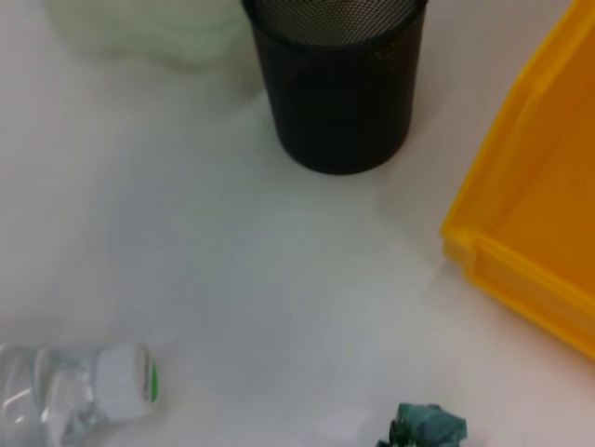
Check which of pixel (529, 211) and the pen holder @ (340, 85) is farther from the camera.
Pixel (529, 211)
Guess how far pixel (554, 319) is from the lens. Use metres. A rough figure will do.
0.24m
am i right that pixel (178, 315) is further from camera than pixel (216, 33)
No
How far apart are pixel (529, 211) and the pen holder @ (340, 85) in real space, point to point? Use metres. A rough figure will do.
0.13m
How far back from the lens is pixel (549, 348)? Use metres. A rough figure will do.
0.27m
So how far away from us is pixel (273, 417) in this picture? Use metres. A rough figure will do.
0.27m
How far away from the viewer does pixel (162, 334) sit? Use metres. A rough figure will do.
0.29m
